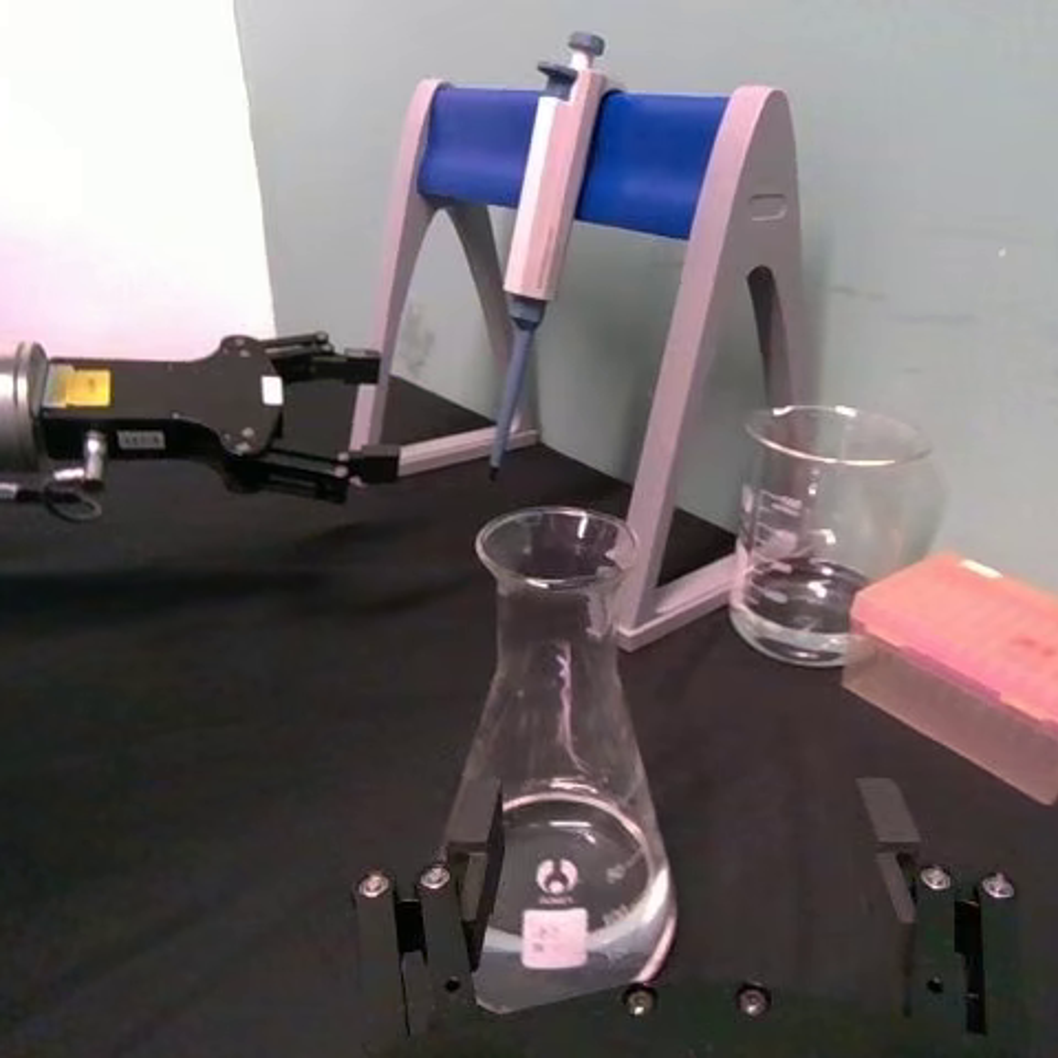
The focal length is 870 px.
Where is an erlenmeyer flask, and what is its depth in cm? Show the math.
Pixel: (583, 920)
Endpoints: (467, 762), (639, 753)
Apparent span = √((639 − 467)² + (762 − 753)²) = 172 px
Real span ≈ 5.1 cm
Depth = focal length × real span ÷ apparent span = 870 × 5.1 ÷ 172 = 25.8 cm
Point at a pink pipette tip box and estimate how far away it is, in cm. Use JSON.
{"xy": [992, 666], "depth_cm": 37.6}
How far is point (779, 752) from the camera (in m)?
0.389
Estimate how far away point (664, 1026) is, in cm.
9.9
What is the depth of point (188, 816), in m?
0.331
